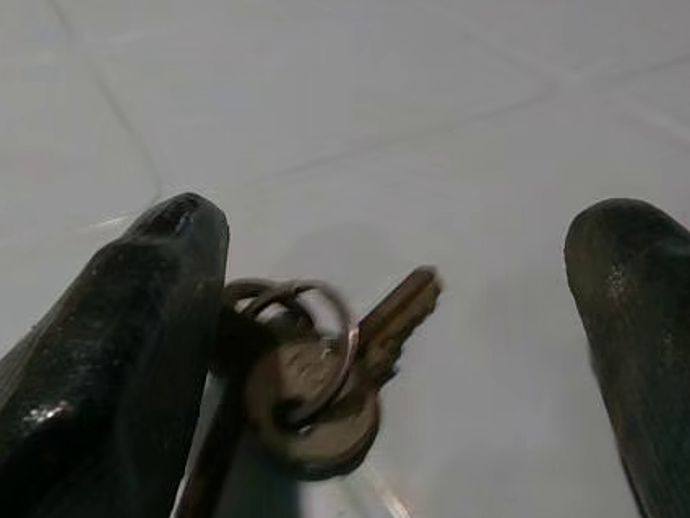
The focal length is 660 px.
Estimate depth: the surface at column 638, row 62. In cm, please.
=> 17.9 cm.
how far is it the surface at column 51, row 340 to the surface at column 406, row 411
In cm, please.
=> 5.8 cm.
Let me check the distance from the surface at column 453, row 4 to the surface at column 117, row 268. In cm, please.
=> 18.8 cm.
